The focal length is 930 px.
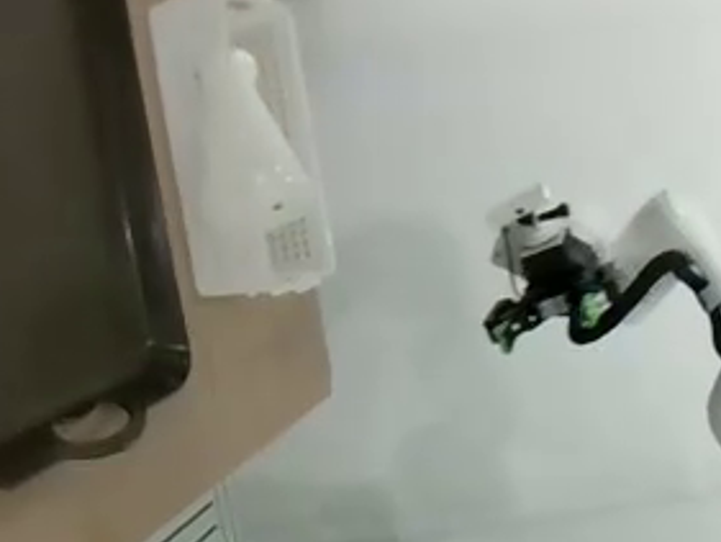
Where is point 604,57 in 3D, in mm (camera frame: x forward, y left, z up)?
(1614, -434, 389)

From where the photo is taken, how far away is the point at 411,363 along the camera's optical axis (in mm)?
1785

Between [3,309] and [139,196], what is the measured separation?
0.197 m

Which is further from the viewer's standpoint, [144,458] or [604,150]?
[604,150]

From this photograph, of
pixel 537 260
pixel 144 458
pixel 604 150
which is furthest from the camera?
pixel 604 150

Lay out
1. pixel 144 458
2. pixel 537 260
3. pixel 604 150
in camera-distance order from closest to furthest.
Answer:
pixel 144 458 → pixel 537 260 → pixel 604 150

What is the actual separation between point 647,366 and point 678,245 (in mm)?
753

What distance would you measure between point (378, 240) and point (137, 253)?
3.502ft

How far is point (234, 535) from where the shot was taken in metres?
1.167

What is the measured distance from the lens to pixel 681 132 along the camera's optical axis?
1.595 meters

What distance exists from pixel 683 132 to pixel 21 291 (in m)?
1.323

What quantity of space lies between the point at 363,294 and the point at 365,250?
85 millimetres

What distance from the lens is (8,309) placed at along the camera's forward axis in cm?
54.8

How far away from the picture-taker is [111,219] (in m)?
0.695

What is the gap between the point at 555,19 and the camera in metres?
1.628

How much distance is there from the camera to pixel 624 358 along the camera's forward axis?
1680mm

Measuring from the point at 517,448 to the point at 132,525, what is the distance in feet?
3.987

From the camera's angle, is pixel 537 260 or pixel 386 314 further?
pixel 386 314

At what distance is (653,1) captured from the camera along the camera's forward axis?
1578mm

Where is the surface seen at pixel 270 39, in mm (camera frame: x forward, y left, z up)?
(979, 96, 249)

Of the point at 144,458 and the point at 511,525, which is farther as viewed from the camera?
the point at 511,525

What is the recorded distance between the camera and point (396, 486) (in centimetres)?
183.8

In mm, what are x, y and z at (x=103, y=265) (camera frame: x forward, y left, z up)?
(671, 189, 6)
